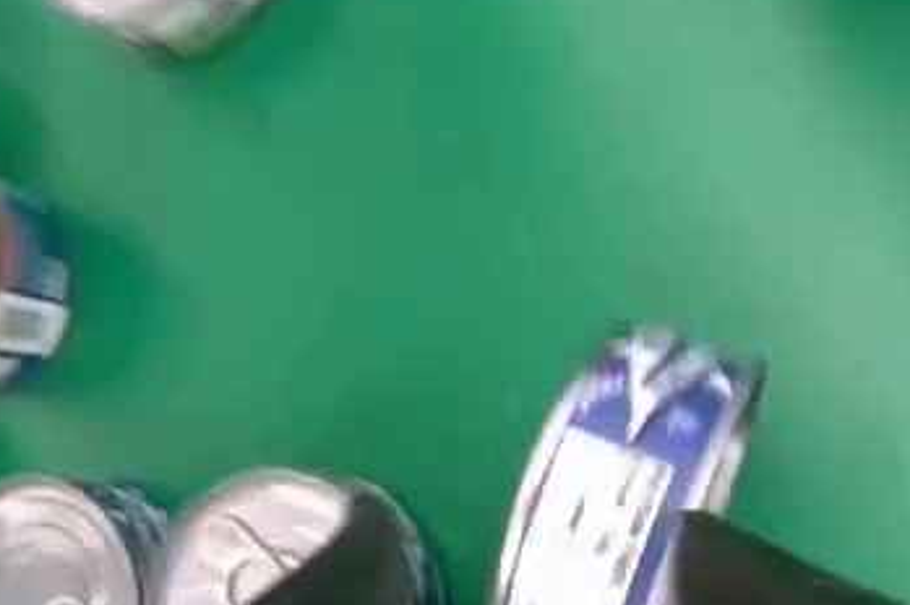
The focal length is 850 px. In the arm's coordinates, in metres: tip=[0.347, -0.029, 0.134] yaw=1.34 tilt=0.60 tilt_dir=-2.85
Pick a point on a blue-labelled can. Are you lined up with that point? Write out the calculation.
Blue-labelled can: at (634, 460)
Where the gripper would land if lowered straight down: (618, 536)
Offset right in the image: about 0.004 m
Offset up in the image: about 0.014 m
Image right, in the arm's axes = (cos(yaw), sin(yaw)) = (cos(1.34), sin(1.34)) = (0.229, 0.973)
Image up, in the arm's axes = (-sin(yaw), cos(yaw)) = (-0.973, 0.229)
Move = offset right * image right + offset up * image up = 0.004 * (0.229, 0.973) + 0.014 * (-0.973, 0.229) = (-0.013, 0.007) m
Goal = tip + move = (0.347, -0.029) + (-0.013, 0.007) = (0.334, -0.022) m
Length of the move = sqrt((-0.013)^2 + 0.007^2) = 0.015 m
Lined up (within 0.02 m)? 0.015 < 0.02, so yes
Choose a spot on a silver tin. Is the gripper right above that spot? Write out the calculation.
Silver tin: at (32, 590)
Where the gripper would land if lowered straight down: (618, 536)
Offset right in the image: about -0.186 m
Offset up in the image: about -0.017 m
Image right, in the arm's axes = (cos(yaw), sin(yaw)) = (cos(1.34), sin(1.34)) = (0.229, 0.973)
Image up, in the arm's axes = (-sin(yaw), cos(yaw)) = (-0.973, 0.229)
Move = offset right * image right + offset up * image up = -0.186 * (0.229, 0.973) + (-0.017) * (-0.973, 0.229) = (-0.026, -0.185) m
Goal = tip + move = (0.347, -0.029) + (-0.026, -0.185) = (0.321, -0.214) m
Length of the move = sqrt((-0.026)^2 + (-0.185)^2) = 0.187 m
Lined up (within 0.02 m)? 0.187 >= 0.02, so no
